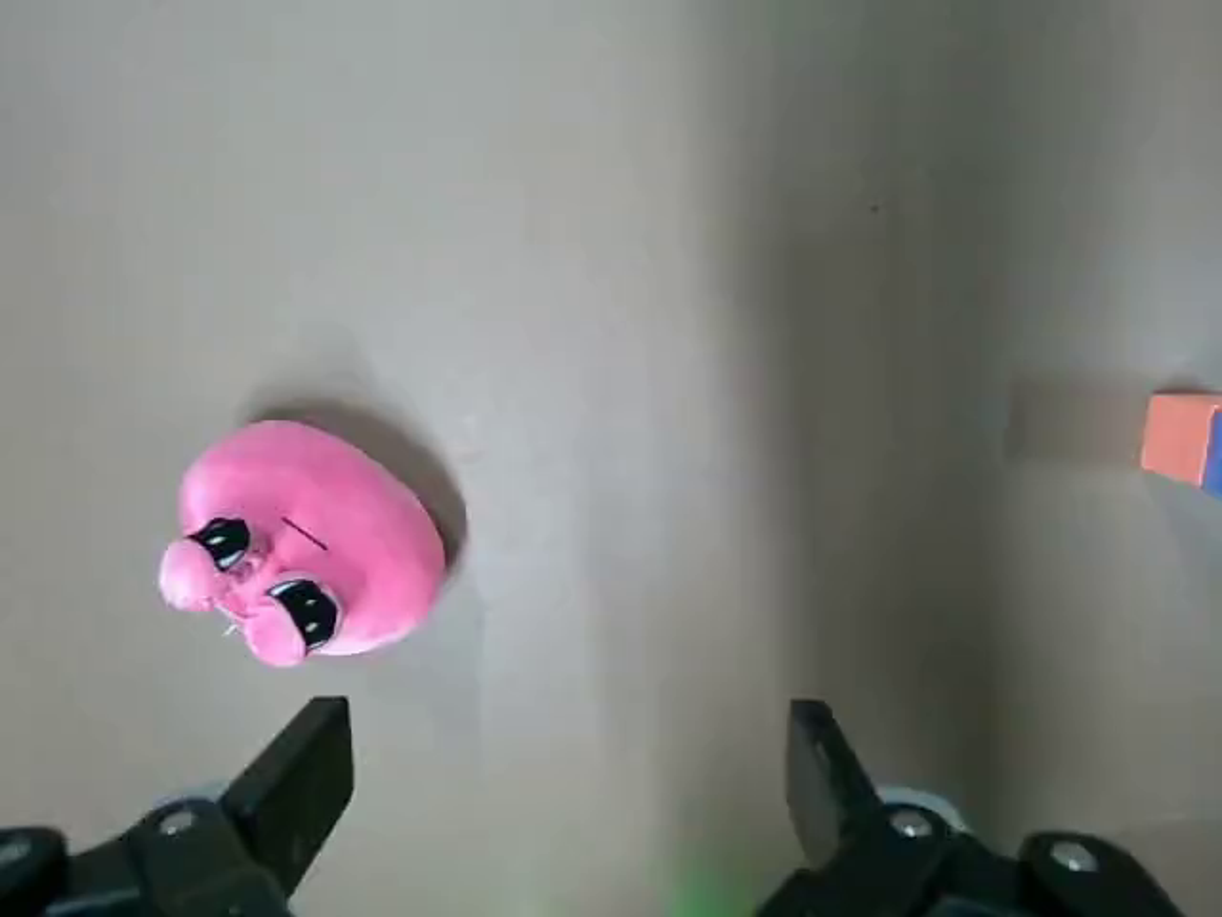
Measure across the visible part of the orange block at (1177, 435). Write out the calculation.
Actual size ≈ 6.3 cm
Edge pixels: (1168, 477), (1187, 395)
Size in the image = √((1187 - 1168)² + (477 - 395)²) = 84 px
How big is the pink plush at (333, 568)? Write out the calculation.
Actual size ≈ 19.7 cm
Edge pixels: (183, 477), (420, 622)
Size in the image = √((420 - 183)² + (622 - 477)²) = 278 px
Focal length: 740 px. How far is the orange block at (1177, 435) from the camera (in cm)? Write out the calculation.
Depth = focal length × actual size / size in the image = 740 × 6.3 / 84 = 55.5 cm
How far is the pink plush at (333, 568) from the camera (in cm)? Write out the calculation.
Depth = focal length × actual size / size in the image = 740 × 19.7 / 278 = 52.4 cm
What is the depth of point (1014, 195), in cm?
54.9
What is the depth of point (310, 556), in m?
0.487
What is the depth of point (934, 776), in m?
0.665
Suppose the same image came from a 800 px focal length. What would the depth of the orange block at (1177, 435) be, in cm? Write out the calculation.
Depth = focal length × actual size / size in the image = 800 × 6.3 / 84 = 60.0 cm
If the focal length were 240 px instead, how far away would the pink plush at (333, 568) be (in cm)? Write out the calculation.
Depth = focal length × actual size / size in the image = 240 × 19.7 / 278 = 17.0 cm
